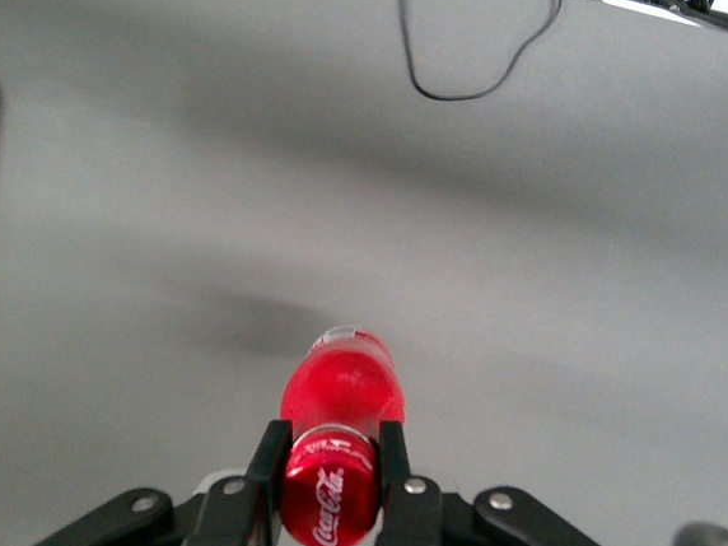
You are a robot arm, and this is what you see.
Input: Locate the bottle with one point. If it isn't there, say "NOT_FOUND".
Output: 335,451
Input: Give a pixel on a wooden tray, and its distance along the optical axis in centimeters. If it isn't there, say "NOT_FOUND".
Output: NOT_FOUND
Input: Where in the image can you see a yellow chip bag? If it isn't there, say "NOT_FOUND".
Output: NOT_FOUND
